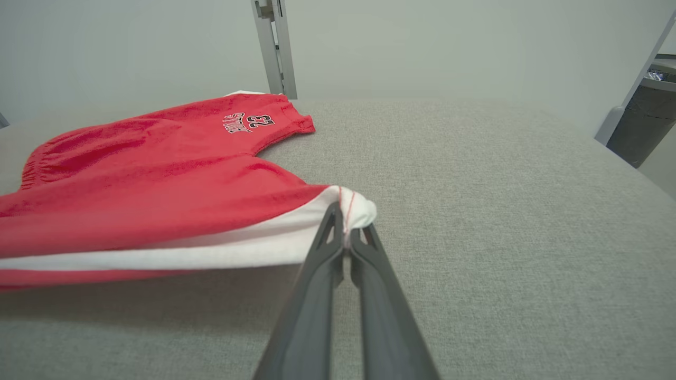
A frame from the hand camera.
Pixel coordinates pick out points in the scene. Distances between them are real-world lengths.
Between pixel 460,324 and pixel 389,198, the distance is 11.2 cm.
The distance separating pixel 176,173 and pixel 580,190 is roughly 37.9 cm.
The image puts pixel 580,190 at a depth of 24.7 cm.
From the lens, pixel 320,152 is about 29.7 cm away.
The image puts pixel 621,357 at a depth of 14.1 cm.
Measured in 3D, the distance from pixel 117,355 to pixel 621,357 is 30.5 cm.
